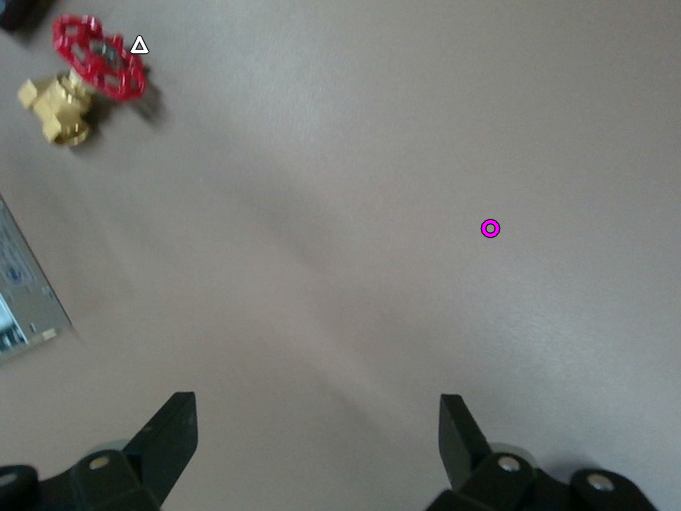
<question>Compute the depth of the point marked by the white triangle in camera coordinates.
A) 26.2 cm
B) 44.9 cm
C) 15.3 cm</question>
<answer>A) 26.2 cm</answer>
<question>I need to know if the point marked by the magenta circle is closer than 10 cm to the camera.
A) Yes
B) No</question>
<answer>B) No</answer>
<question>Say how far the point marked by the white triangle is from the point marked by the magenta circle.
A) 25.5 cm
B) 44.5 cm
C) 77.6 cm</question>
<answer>A) 25.5 cm</answer>
